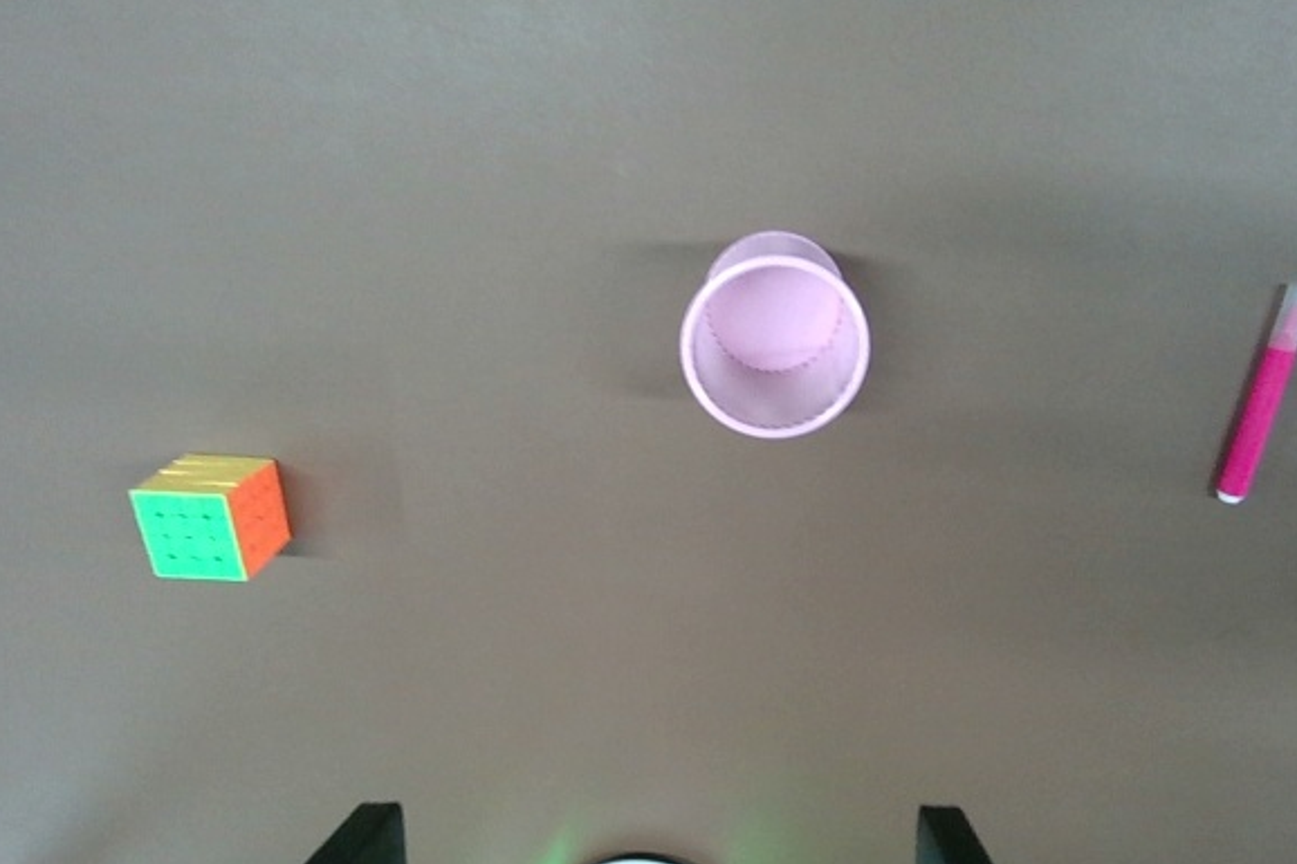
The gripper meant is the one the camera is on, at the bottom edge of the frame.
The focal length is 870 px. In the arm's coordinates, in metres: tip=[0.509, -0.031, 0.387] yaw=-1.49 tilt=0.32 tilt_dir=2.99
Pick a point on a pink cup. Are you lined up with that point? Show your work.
Pink cup: at (777, 331)
Spot straight below the gripper: (737, 424)
Gap right in the image ≈ 0.020 m
Gap up in the image ≈ 0.032 m
Image right, in the arm's axes = (cos(yaw), sin(yaw)) = (cos(-1.49), sin(-1.49)) = (0.081, -0.997)
Image up, in the arm's axes = (-sin(yaw), cos(yaw)) = (0.997, 0.081)
Move = gap right * image right + gap up * image up = 0.020 * (0.081, -0.997) + 0.032 * (0.997, 0.081) = (0.034, -0.017) m
Goal = tip + move = (0.509, -0.031) + (0.034, -0.017) = (0.543, -0.048) m
Length of the move = sqrt(0.034^2 + (-0.017)^2) = 0.038 m
Lined up (within 0.02 m)? 0.038 >= 0.02, so no
